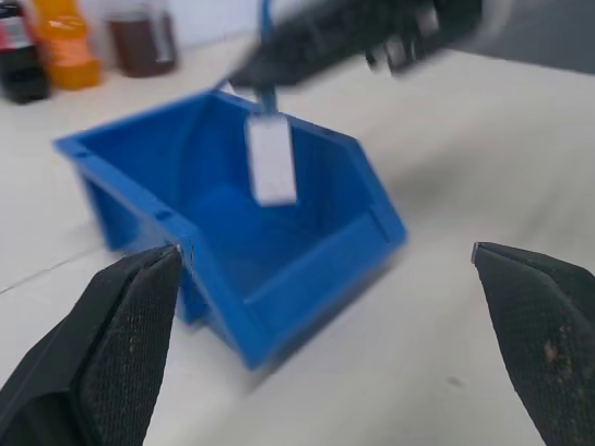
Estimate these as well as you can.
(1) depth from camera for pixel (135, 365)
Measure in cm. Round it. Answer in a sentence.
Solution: Relative to the camera, pixel (135, 365) sits at a depth of 7 cm.
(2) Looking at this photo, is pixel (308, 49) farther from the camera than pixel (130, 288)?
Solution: Yes
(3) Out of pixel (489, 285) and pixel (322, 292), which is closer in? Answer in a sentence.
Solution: Of pixel (489, 285) and pixel (322, 292), the lower depth value goes to pixel (489, 285).
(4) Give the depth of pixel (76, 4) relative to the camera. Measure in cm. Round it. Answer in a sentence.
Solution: The z-distance from the camera to pixel (76, 4) is 57 cm.
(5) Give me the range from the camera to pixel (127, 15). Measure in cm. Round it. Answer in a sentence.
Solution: The scene depth at pixel (127, 15) is 60 cm.
